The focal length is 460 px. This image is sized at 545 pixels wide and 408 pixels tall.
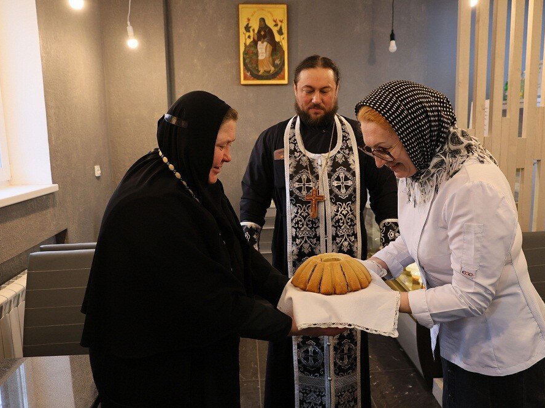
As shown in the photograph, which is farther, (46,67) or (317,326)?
(46,67)

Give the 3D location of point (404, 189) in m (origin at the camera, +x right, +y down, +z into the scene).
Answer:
(0.47, -0.05, 1.62)

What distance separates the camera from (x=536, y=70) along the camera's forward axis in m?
2.89

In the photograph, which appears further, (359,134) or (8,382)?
(359,134)

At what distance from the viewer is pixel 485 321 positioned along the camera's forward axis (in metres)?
1.38

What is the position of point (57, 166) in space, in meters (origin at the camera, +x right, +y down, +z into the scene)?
(-1.59, -0.28, 3.47)

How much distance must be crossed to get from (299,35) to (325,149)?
327cm

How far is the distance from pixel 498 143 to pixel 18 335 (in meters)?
3.08

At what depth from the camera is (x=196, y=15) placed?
5169mm

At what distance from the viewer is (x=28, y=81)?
3225 mm

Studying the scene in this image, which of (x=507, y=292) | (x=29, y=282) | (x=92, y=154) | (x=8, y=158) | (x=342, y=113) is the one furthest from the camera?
(x=342, y=113)

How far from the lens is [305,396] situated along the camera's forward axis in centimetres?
242

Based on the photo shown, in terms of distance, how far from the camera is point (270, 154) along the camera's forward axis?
8.24 ft

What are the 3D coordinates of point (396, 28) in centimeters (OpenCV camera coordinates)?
(145, -205, 535)

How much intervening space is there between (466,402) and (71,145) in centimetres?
346

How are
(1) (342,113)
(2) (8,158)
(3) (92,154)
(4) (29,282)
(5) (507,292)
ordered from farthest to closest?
(1) (342,113) → (3) (92,154) → (2) (8,158) → (4) (29,282) → (5) (507,292)

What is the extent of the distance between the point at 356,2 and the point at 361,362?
14.1 feet

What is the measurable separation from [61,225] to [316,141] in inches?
84.6

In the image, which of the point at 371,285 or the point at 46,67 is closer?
the point at 371,285

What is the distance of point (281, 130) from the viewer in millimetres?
2529

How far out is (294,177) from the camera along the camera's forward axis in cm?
242

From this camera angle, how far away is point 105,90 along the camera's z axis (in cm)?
496

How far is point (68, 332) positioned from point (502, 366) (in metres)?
1.83
